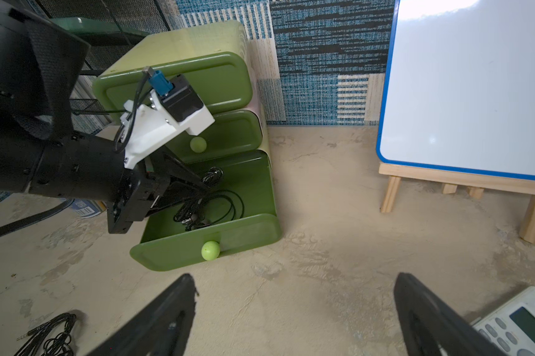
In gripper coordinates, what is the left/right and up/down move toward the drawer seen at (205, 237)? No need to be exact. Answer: To center the drawer seen at (205, 237) on the tool axis, the gripper moves 5 in to the left and 5 in down.
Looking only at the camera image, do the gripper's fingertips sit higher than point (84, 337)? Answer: Yes.
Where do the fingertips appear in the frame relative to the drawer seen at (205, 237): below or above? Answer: The fingertips appear below the drawer seen at (205, 237) in the frame.
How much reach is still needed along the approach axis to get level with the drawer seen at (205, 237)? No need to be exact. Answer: Looks like 6 in.
